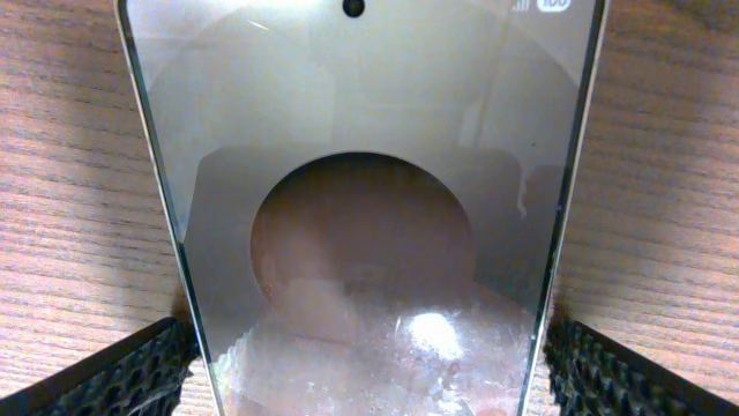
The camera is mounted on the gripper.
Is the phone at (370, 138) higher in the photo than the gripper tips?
Yes.
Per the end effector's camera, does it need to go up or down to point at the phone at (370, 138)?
Nudge it up.
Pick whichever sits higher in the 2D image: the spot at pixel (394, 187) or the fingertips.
The spot at pixel (394, 187) is higher in the 2D image.
